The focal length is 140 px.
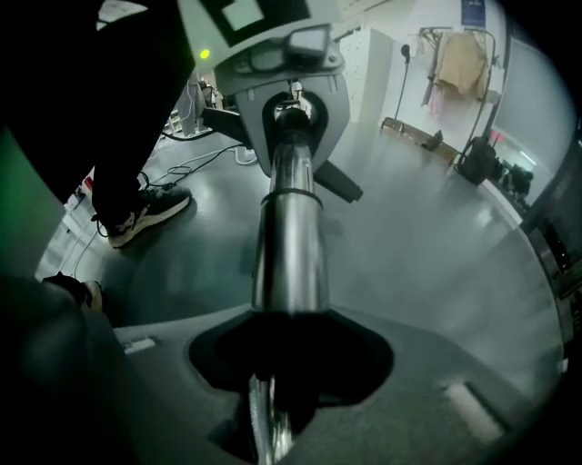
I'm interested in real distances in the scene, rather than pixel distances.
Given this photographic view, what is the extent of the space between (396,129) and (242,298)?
2.726 meters

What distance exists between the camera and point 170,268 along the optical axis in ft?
0.714

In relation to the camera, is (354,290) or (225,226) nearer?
(354,290)

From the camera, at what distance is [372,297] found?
7.49 inches

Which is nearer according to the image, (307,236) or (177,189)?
(307,236)

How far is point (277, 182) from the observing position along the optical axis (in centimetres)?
10.4

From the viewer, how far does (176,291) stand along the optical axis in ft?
0.632

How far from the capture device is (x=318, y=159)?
0.132 metres

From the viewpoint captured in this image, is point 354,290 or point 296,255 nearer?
point 296,255

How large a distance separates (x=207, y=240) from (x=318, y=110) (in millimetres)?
288

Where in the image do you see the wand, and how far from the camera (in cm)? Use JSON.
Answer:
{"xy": [292, 244], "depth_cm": 8.0}

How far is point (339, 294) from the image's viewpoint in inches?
7.74

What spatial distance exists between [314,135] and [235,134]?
0.256 ft

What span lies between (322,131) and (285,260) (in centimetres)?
12.0

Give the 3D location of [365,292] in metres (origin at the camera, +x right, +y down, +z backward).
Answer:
(0.116, 0.096, -0.195)

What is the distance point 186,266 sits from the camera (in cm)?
22.3

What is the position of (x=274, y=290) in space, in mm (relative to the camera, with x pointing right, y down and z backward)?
(-10, 31, -71)

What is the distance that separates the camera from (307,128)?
0.366 feet

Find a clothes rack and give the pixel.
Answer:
[459, 64]
